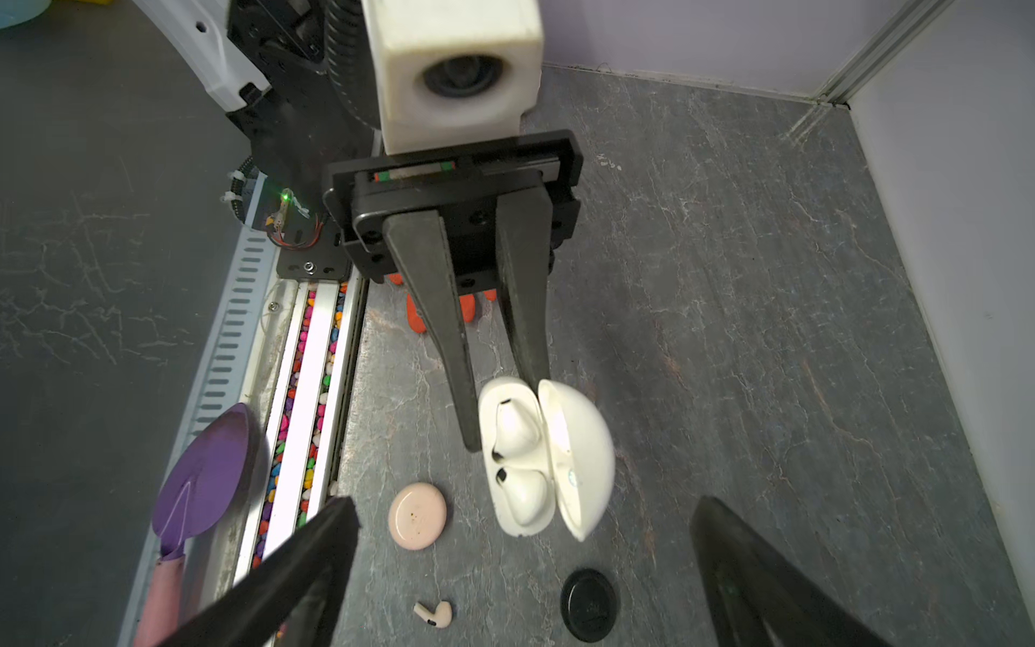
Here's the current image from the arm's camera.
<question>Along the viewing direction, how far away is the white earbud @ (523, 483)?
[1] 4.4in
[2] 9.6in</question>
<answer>[1] 4.4in</answer>
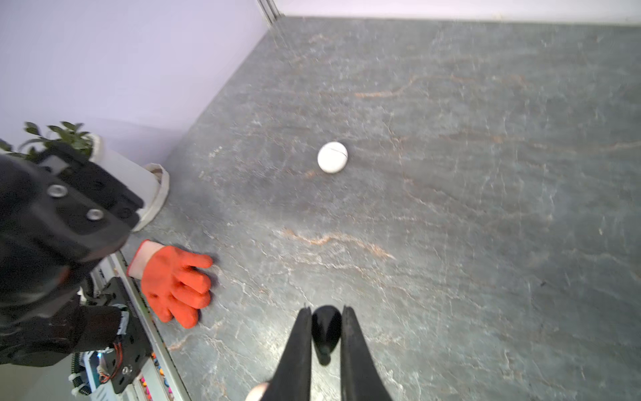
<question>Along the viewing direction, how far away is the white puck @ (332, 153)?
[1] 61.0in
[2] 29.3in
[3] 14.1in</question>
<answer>[3] 14.1in</answer>
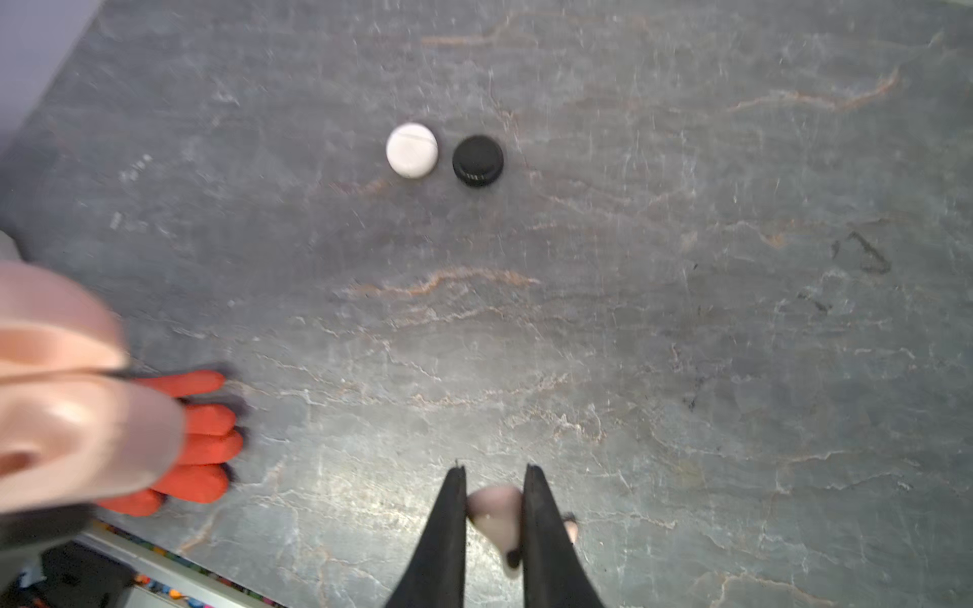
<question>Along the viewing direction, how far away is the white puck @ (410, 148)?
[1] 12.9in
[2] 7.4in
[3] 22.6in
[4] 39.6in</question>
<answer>[1] 12.9in</answer>
